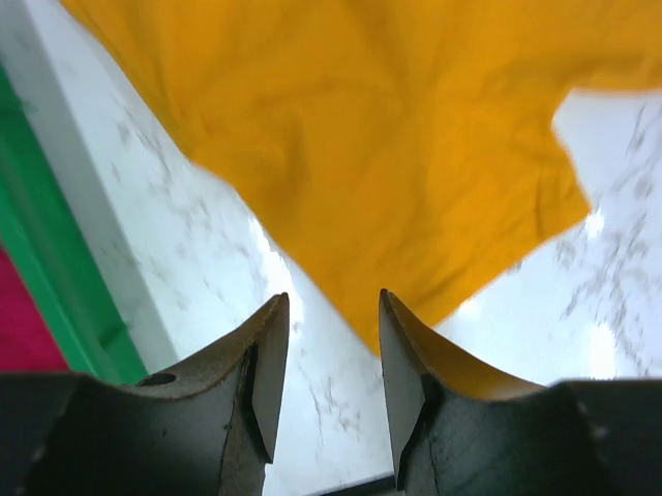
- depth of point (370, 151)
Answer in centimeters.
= 22.2
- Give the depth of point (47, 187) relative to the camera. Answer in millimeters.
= 206
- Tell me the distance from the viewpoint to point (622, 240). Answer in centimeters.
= 26.1
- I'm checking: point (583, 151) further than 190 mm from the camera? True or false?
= true
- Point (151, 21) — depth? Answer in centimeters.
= 18.3
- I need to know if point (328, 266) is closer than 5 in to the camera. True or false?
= false
